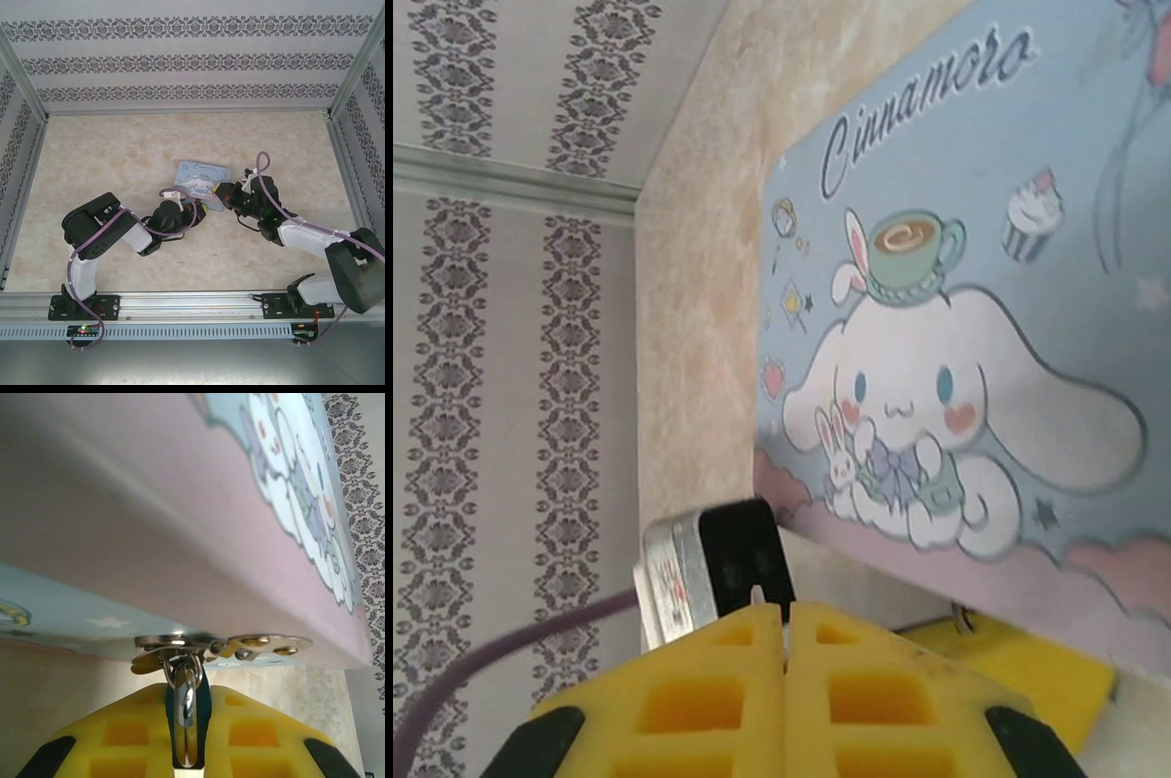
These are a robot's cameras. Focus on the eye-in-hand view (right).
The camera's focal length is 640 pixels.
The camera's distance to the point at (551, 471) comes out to 74 cm.
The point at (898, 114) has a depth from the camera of 15 cm.
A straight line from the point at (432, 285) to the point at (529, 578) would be 35 cm long.
